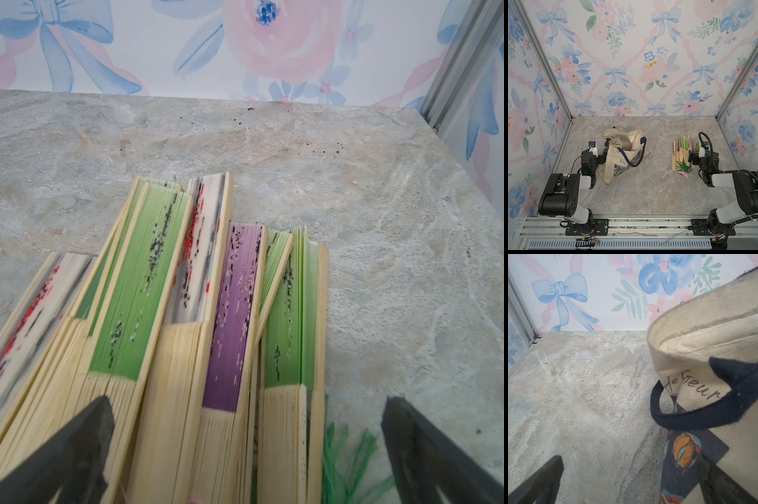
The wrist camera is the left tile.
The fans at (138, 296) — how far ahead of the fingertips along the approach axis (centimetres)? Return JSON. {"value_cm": 6.1}
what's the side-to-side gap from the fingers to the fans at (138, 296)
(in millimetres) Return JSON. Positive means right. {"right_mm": -64}
